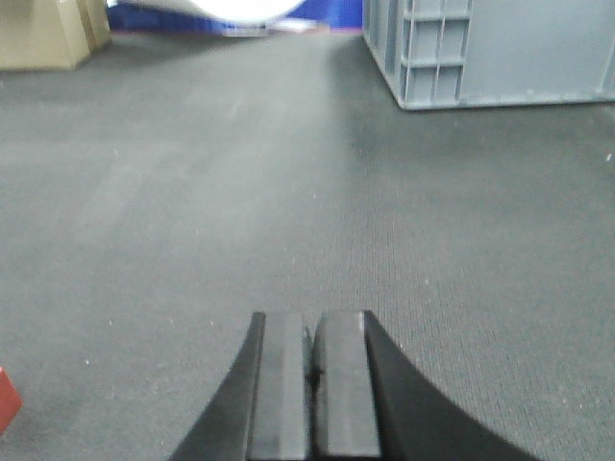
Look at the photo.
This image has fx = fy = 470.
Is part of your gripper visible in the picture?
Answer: Yes, it is.
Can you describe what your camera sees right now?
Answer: I see my dark gripper fingers over a mostly empty dark surface with worn specks and lines, with a grey plastic container at the top right, a tan boxy object at the top left, a white rounded object at the top and part of a red object at the left edge.
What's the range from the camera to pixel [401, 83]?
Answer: 74.2 cm.
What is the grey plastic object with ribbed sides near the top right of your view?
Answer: It is a grey plastic crate or bin.
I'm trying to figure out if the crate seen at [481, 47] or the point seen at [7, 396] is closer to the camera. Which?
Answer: The point seen at [7, 396].
